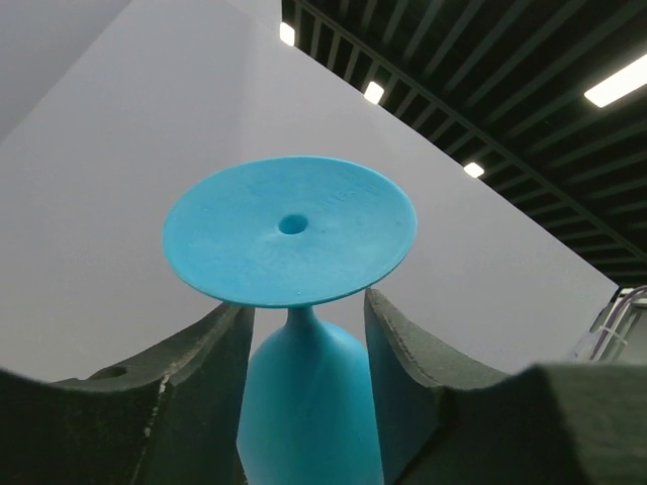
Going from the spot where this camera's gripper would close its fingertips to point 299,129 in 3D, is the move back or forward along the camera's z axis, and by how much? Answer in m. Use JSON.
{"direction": "forward", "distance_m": 0.519}

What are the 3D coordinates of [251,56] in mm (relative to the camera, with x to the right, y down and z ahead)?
(-129, -326, 670)

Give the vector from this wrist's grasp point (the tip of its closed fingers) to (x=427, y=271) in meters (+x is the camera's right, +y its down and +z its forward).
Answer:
(0.176, 0.021, 0.519)

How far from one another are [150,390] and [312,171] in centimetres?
9.2

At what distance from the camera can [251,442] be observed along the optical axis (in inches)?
5.86

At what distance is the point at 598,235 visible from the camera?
2.45 m

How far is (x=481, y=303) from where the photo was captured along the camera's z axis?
26.46 inches

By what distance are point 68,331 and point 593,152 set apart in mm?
2336

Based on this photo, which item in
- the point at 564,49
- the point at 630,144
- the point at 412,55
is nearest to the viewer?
the point at 564,49

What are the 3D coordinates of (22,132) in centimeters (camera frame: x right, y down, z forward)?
(-49.6, -18.7, 63.9)

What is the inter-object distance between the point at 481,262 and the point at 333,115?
35.7cm

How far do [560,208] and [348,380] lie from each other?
9.036 ft

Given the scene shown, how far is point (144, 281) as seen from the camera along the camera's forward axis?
2.088 feet

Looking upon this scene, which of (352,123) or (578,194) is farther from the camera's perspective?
(578,194)

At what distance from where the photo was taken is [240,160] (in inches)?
25.90

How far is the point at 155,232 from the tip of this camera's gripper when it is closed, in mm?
564

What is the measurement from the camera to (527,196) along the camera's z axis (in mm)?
2599

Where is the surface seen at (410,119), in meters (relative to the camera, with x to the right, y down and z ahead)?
(0.574, -0.873, 2.702)

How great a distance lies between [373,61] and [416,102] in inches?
14.54

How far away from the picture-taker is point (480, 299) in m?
0.67

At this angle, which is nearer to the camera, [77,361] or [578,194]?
[77,361]

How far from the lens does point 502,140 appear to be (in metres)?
2.34

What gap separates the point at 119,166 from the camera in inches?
25.39

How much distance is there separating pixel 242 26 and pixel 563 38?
1.55 metres

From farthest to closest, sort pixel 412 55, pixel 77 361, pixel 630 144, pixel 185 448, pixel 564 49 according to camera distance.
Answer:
1. pixel 412 55
2. pixel 630 144
3. pixel 564 49
4. pixel 77 361
5. pixel 185 448

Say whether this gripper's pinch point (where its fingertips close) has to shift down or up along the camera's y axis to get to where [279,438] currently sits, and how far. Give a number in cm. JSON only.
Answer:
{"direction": "down", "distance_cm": 5.0}

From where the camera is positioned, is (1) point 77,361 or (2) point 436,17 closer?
(1) point 77,361
